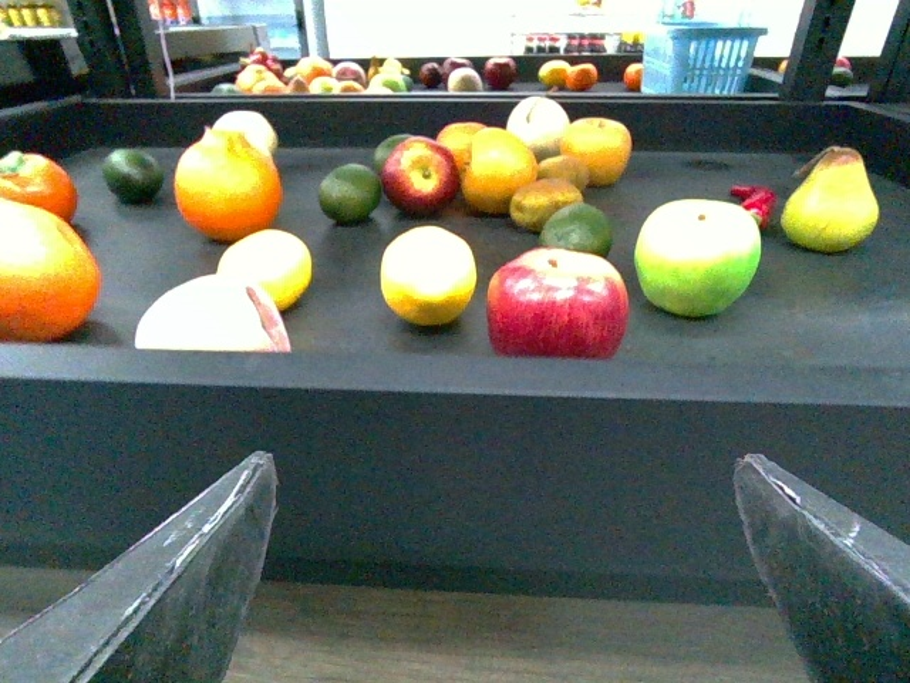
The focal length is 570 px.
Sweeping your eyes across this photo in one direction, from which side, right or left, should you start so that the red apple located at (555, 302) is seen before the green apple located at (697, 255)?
Left.
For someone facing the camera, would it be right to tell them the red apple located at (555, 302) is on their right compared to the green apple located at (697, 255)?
Yes.
